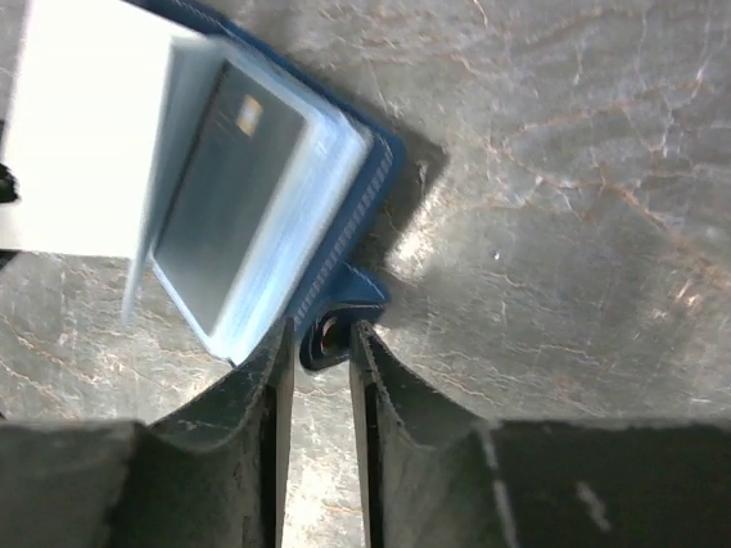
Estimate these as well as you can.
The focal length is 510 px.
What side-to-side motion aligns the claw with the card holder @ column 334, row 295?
Right by 5 mm.

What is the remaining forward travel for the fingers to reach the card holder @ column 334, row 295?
~20 mm.

